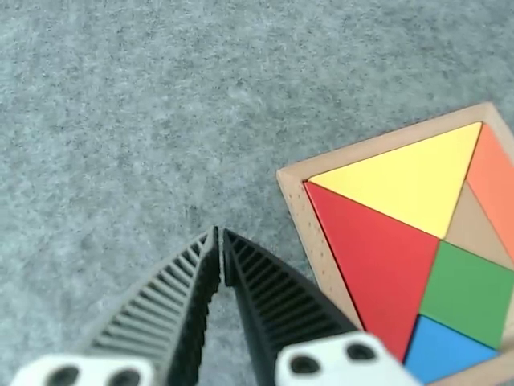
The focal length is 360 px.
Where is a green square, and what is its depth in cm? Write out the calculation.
Location: (470, 293)
Edges: (429, 278), (507, 311)
Apparent span = √((507 - 429)² + (311 - 278)²) = 85 px
True span ≈ 3.6 cm
Distance = focal length × true span / apparent span = 360 × 3.6 / 85 = 15.2 cm
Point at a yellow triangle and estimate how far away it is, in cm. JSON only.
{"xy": [402, 181], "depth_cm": 17.7}
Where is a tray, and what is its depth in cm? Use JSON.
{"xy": [293, 201], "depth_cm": 17.3}
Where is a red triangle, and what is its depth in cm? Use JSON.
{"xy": [369, 265], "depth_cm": 16.4}
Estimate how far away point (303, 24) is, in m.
0.210
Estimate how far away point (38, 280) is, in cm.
16.2
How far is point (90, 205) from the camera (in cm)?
17.5
